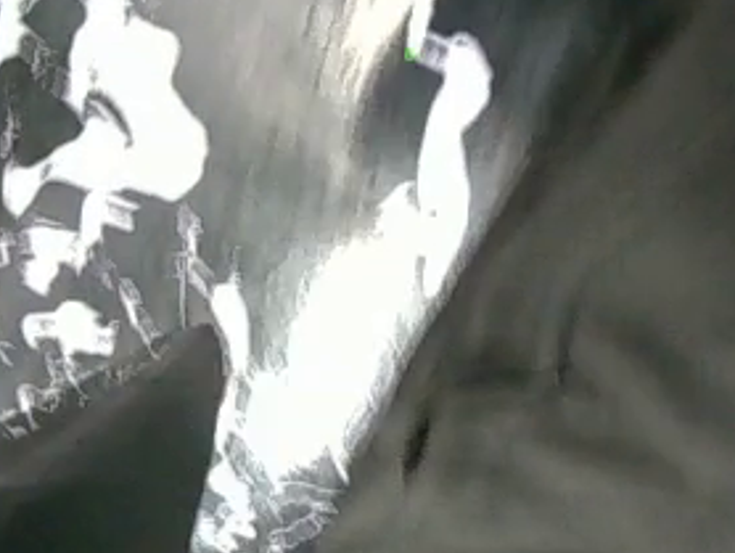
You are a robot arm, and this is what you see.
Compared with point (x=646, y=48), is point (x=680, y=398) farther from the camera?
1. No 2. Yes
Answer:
2. Yes
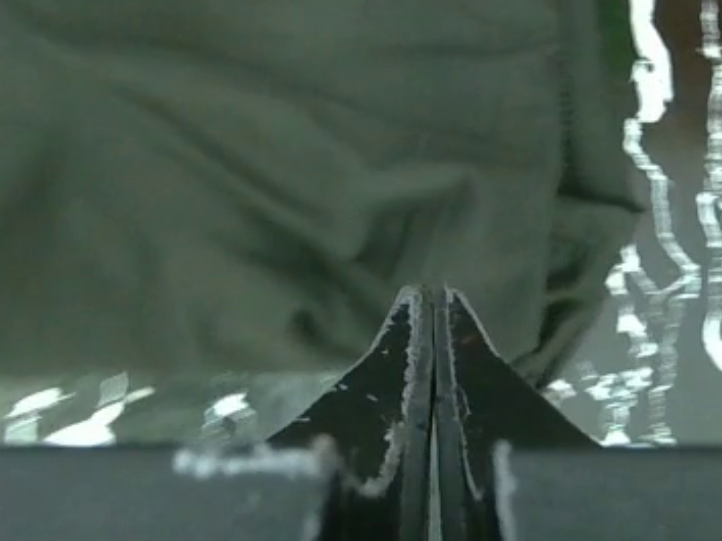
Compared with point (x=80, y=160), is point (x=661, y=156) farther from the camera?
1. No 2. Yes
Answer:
2. Yes
